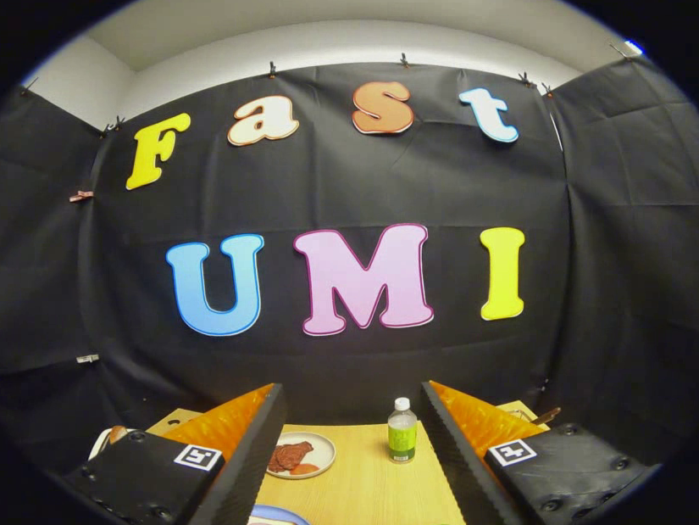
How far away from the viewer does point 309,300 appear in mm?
700

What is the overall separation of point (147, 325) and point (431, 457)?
36.84 inches

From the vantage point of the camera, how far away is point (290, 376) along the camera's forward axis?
0.70 meters

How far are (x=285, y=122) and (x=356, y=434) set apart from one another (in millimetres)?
1002

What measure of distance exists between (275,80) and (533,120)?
2.854ft

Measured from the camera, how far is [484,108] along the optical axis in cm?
67.8

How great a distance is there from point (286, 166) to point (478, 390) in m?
0.93

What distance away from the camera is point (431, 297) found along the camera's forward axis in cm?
69.2

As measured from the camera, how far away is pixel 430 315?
691 millimetres

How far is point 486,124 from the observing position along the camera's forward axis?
26.75 inches

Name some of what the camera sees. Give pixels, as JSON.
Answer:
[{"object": "light wooden table", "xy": [363, 496]}]

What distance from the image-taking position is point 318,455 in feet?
1.62

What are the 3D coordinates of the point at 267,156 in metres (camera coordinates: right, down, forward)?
(-0.227, -0.340, 0.700)

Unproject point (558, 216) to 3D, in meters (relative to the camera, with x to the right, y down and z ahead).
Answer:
(0.656, -0.178, 0.685)

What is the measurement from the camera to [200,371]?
713 millimetres
